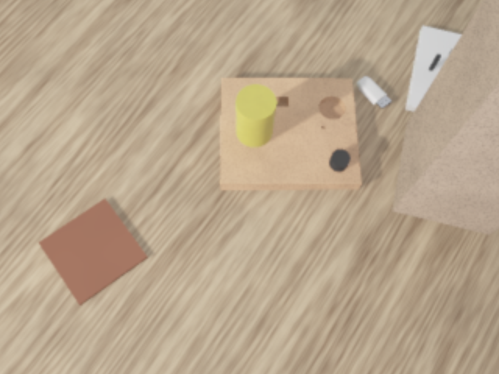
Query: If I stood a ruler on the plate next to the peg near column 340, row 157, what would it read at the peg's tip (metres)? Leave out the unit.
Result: 0.014
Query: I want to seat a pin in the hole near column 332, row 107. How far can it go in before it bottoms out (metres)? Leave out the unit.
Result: 0.010
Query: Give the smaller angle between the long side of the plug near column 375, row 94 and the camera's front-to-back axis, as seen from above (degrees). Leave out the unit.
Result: 41
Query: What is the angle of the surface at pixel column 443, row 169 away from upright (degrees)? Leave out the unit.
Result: 0
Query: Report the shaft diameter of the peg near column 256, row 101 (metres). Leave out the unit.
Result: 0.037
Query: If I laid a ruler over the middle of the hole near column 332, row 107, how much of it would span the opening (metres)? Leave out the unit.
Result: 0.028
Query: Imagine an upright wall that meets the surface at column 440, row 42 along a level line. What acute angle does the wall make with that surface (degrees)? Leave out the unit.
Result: 89
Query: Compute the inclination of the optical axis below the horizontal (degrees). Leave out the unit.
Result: 68
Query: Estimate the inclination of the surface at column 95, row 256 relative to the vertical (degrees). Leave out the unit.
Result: 90
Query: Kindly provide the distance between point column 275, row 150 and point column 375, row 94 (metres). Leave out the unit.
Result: 0.130
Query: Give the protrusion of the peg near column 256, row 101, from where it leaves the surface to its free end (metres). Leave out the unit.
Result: 0.057
